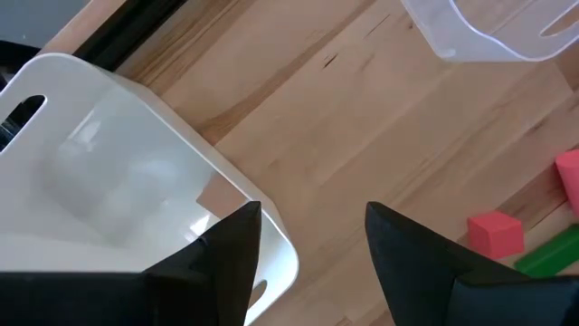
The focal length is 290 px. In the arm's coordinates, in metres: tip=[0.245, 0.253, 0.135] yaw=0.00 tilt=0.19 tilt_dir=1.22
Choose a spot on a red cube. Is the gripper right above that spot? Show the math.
Red cube: at (495, 229)
Spot straight below the gripper: (292, 158)
Gap right in the image: about 0.178 m
Gap up in the image: about -0.063 m
Image right, in the arm's axes = (cos(yaw), sin(yaw)) = (cos(0.00), sin(0.00)) = (1.000, 0.000)
Image up, in the arm's axes = (-sin(yaw), cos(yaw)) = (0.000, 1.000)
Move = gap right * image right + gap up * image up = 0.178 * (1.000, 0.000) + (-0.063) * (0.000, 1.000) = (0.178, -0.063) m
Target = tip + move = (0.245, 0.253) + (0.178, -0.063) = (0.423, 0.190) m
Distance to move = sqrt(0.178^2 + (-0.063)^2) = 0.189 m
Lined up (within 0.02 m)? 0.189 >= 0.02, so no
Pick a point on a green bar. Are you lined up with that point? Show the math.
Green bar: at (555, 254)
Spot straight below the gripper: (292, 158)
Gap right in the image: about 0.256 m
Gap up in the image: about -0.098 m
Image right, in the arm's axes = (cos(yaw), sin(yaw)) = (cos(0.00), sin(0.00)) = (1.000, 0.000)
Image up, in the arm's axes = (-sin(yaw), cos(yaw)) = (0.000, 1.000)
Move = gap right * image right + gap up * image up = 0.256 * (1.000, 0.000) + (-0.098) * (0.000, 1.000) = (0.256, -0.098) m
Target = tip + move = (0.245, 0.253) + (0.256, -0.098) = (0.501, 0.155) m
Distance to move = sqrt(0.256^2 + (-0.098)^2) = 0.274 m
Lined up (within 0.02 m)? 0.274 >= 0.02, so no
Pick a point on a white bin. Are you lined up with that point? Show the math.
White bin: at (481, 46)
Spot straight below the gripper: (292, 158)
Gap right in the image: about 0.131 m
Gap up in the image: about 0.085 m
Image right, in the arm's axes = (cos(yaw), sin(yaw)) = (cos(0.00), sin(0.00)) = (1.000, 0.000)
Image up, in the arm's axes = (-sin(yaw), cos(yaw)) = (0.000, 1.000)
Move = gap right * image right + gap up * image up = 0.131 * (1.000, 0.000) + 0.085 * (0.000, 1.000) = (0.131, 0.085) m
Target = tip + move = (0.245, 0.253) + (0.131, 0.085) = (0.376, 0.338) m
Distance to move = sqrt(0.131^2 + 0.085^2) = 0.156 m
Lined up (within 0.02 m)? 0.156 >= 0.02, so no
